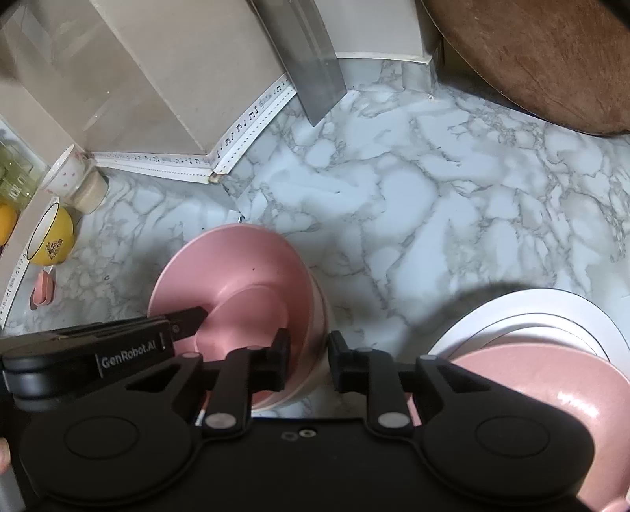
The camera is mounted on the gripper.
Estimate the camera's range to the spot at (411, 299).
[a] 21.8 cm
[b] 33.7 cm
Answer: a
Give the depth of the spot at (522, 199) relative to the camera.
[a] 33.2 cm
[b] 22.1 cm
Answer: b
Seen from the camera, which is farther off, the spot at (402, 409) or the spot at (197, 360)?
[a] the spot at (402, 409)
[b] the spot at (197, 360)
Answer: b
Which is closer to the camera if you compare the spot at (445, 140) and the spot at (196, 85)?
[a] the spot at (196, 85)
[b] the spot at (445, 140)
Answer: a
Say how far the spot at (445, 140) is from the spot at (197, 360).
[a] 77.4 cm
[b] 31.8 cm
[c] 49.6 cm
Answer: b
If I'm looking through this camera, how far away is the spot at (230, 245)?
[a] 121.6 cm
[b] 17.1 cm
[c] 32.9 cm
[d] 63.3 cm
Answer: b
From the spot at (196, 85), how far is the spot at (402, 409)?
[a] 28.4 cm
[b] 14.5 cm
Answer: a
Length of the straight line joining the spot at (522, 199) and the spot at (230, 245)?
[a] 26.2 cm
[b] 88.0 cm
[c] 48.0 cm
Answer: a
